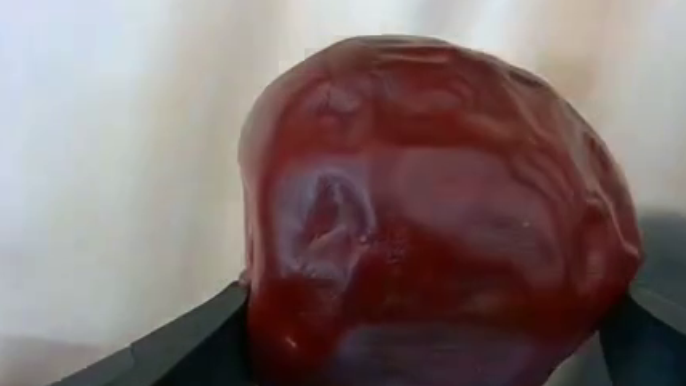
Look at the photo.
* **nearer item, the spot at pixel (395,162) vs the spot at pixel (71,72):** the spot at pixel (395,162)
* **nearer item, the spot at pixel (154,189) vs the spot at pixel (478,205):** the spot at pixel (478,205)
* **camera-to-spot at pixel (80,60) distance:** 20.0 centimeters
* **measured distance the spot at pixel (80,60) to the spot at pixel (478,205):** 17.7 centimeters
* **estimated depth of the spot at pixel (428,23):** 20.5 centimeters
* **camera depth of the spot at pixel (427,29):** 20.5 centimeters
